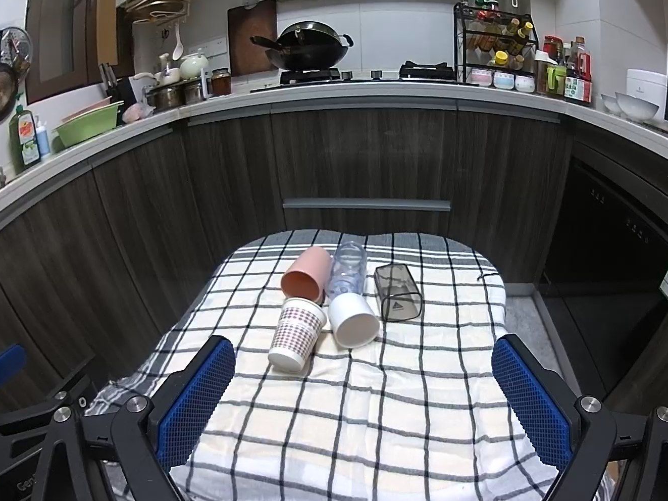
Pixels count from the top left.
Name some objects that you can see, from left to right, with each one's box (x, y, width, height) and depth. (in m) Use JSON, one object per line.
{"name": "black wok", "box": [250, 34, 103, 37], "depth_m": 0.987}
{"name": "patterned paper cup", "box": [268, 297, 58, 75], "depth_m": 0.423}
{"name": "pink cup", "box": [280, 246, 52, 56], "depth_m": 0.561}
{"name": "clear plastic cup", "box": [326, 242, 41, 58], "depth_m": 0.530}
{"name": "white cup", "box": [328, 292, 53, 56], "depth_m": 0.433}
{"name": "clear plastic cup", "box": [374, 263, 49, 58], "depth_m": 0.547}
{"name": "black spice rack", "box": [453, 2, 86, 81], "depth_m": 1.001}
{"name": "white bowl", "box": [468, 68, 24, 19], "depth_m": 1.036}
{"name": "white bowl", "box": [493, 71, 22, 19], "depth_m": 1.014}
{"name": "white bowl", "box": [515, 75, 20, 18], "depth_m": 0.996}

